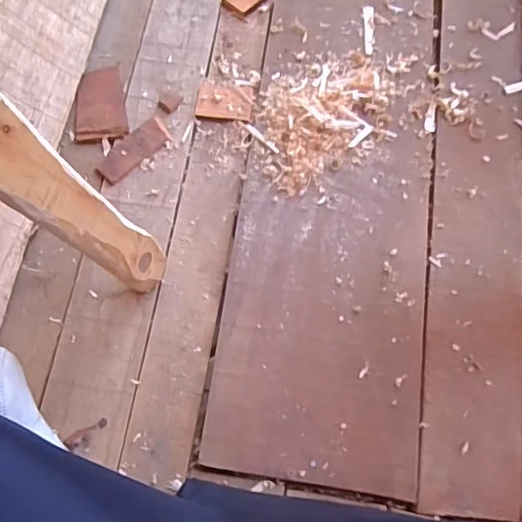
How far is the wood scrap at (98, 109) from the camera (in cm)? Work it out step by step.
Opposite edges: (100, 67), (100, 140)
Real size ≈ 8.4 cm
Size in the image = 140 − 67 = 73 px
Focal length ≈ 540 px
Distance = focal length × real size ÷ size in the image = 540 × 8.4 ÷ 73 = 62.1 cm
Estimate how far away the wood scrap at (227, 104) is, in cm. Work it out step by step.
Opposite edges: (196, 99), (253, 105)
Real size ≈ 6.5 cm
Size in the image = √((253 − 196)² + (105 − 99)²) = 57 px
Distance = focal length × real size ÷ size in the image = 540 × 6.5 ÷ 57 = 61.6 cm
